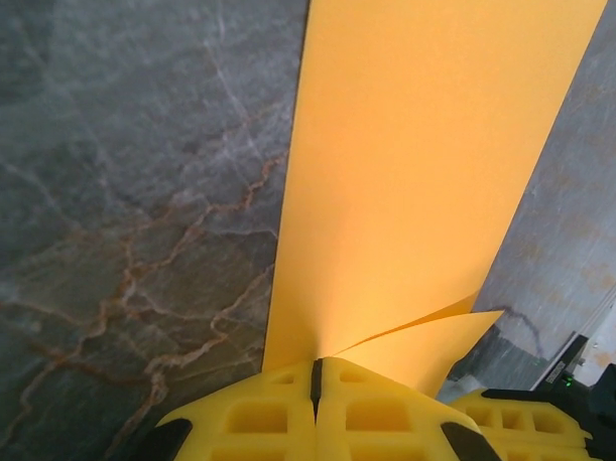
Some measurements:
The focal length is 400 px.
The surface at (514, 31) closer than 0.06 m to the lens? no
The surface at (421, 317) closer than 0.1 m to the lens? no
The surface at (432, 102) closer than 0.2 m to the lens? yes
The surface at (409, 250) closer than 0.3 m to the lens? yes
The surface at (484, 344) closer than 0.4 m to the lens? yes
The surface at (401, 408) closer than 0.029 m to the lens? no
